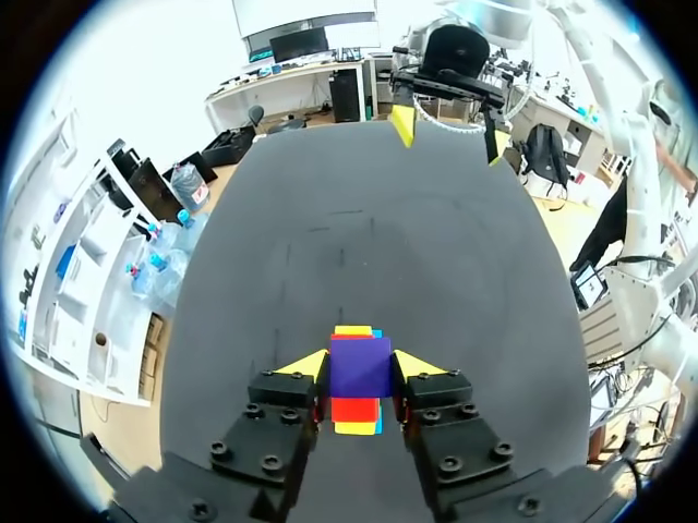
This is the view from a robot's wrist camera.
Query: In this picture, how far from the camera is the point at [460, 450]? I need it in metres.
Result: 0.044m.
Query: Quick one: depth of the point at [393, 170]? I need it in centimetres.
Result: 42.7cm.
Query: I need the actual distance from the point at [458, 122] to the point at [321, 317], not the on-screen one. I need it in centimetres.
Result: 277.4cm.
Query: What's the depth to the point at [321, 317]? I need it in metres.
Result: 0.286m.
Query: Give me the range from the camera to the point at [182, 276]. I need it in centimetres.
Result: 83.3cm.
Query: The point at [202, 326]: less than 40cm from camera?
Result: Yes.
